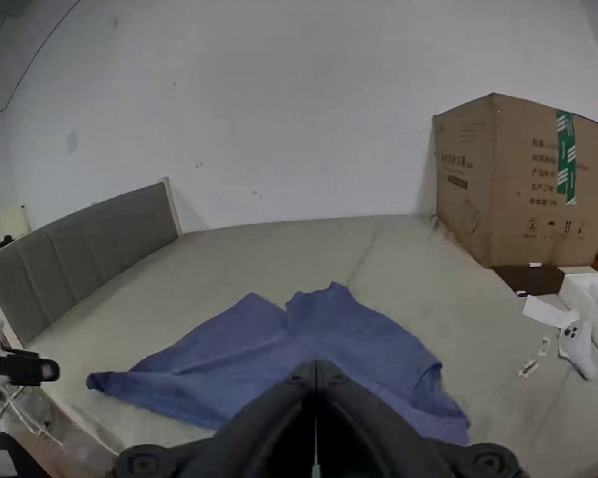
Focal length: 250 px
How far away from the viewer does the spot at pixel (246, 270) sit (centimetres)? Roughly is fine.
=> 80
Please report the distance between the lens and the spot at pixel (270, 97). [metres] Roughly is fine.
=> 1.13
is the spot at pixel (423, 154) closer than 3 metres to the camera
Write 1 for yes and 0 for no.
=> 1
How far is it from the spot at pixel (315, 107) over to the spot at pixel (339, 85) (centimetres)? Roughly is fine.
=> 16
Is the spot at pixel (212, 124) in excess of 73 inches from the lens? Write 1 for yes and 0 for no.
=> 0
